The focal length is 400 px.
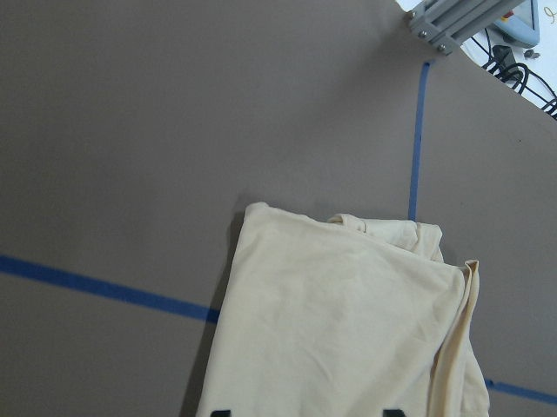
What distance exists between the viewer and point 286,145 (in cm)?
35.6

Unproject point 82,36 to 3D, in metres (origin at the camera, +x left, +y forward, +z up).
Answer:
(0.145, 0.297, 0.129)

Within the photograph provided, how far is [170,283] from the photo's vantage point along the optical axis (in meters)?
0.277

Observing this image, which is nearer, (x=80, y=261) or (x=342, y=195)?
(x=80, y=261)

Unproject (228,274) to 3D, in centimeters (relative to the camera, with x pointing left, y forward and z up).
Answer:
(3.7, 29.9, -4.7)

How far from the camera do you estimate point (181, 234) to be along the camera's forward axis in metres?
0.290

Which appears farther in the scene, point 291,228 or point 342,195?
point 342,195

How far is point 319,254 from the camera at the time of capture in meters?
0.339

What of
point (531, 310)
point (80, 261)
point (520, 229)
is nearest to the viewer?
point (80, 261)

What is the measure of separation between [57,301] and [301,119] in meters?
0.244

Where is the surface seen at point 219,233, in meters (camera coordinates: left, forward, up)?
(0.045, 0.304, -0.017)

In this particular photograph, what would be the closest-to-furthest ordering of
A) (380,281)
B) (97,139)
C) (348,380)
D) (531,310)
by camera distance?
1. (97,139)
2. (348,380)
3. (380,281)
4. (531,310)

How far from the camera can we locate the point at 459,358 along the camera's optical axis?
37.7 centimetres

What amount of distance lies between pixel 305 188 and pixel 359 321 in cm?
12.1

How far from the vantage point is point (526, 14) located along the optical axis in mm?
802

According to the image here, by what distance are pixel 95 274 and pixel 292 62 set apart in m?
0.259

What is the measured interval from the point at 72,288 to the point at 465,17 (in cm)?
45.1

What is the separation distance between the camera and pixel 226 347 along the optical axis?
277 mm

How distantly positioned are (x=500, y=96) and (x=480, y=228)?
210 mm

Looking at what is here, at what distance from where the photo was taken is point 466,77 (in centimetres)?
51.7

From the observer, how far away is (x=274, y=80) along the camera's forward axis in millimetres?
370

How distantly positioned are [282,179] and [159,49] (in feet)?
0.470

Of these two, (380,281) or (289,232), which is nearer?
(289,232)
